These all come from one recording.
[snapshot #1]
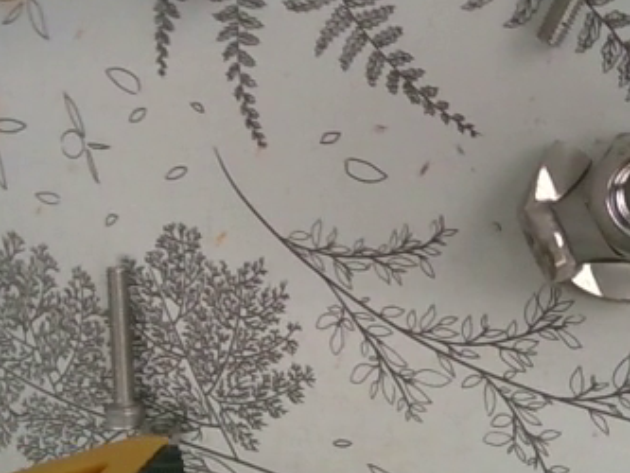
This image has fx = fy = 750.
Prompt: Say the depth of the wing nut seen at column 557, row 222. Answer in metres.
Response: About 0.111 metres

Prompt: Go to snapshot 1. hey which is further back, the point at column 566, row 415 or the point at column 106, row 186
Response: The point at column 106, row 186

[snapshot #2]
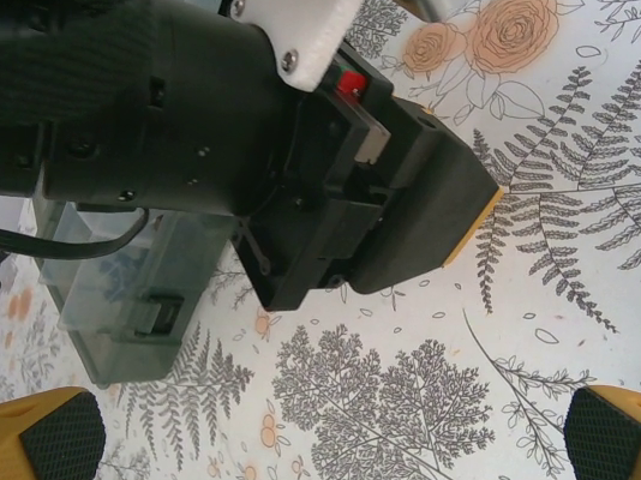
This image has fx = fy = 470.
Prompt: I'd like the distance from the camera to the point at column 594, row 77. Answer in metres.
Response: About 0.173 metres

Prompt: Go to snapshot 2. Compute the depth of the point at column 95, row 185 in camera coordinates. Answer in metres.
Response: About 0.110 metres

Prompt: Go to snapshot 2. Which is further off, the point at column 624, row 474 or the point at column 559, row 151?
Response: The point at column 559, row 151

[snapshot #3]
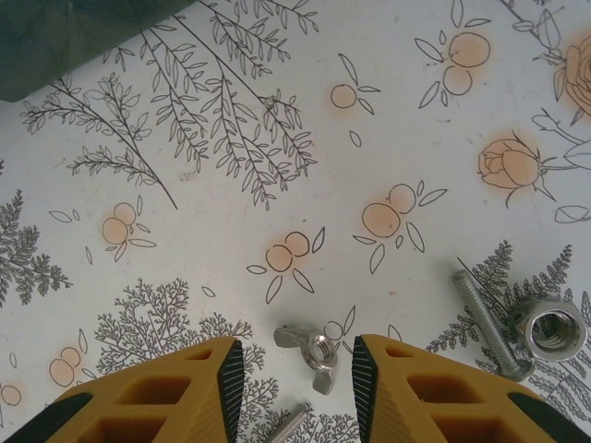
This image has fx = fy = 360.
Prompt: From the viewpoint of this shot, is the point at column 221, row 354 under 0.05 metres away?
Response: Nope

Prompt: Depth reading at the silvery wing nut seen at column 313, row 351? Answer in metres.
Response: About 0.125 metres

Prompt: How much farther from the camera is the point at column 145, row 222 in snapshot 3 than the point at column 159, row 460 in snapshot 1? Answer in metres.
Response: 0.042 metres

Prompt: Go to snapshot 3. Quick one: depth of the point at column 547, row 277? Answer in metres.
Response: About 0.118 metres

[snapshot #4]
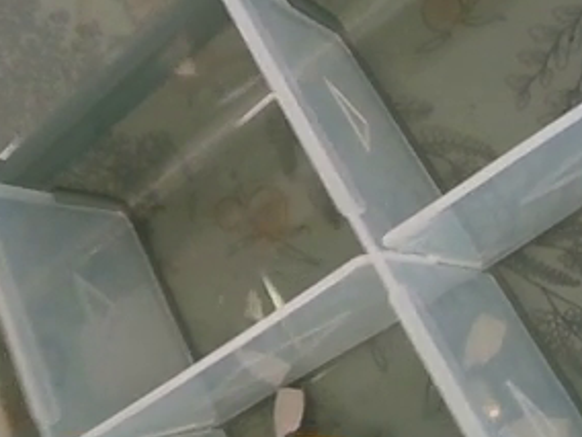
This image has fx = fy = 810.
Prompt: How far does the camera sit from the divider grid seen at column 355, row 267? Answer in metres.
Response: About 0.122 metres

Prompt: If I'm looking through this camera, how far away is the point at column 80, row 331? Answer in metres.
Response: About 0.171 metres

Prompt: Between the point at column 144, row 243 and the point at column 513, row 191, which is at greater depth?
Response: The point at column 144, row 243

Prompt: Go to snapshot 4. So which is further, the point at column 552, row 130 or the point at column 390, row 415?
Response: The point at column 390, row 415

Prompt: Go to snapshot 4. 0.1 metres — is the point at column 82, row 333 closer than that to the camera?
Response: Nope

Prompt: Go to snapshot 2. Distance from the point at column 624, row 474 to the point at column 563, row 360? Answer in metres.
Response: About 0.094 metres

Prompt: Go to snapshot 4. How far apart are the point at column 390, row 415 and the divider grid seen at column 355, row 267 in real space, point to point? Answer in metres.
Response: About 0.066 metres

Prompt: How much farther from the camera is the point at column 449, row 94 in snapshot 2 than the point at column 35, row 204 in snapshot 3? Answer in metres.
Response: 0.080 metres

